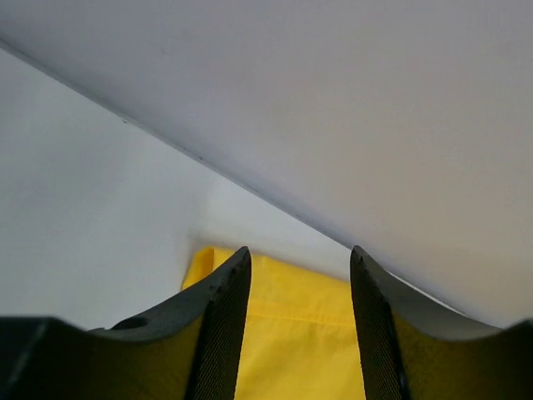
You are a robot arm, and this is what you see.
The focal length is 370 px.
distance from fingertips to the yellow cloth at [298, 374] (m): 0.16
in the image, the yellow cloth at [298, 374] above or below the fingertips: below
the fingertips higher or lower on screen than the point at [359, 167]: lower
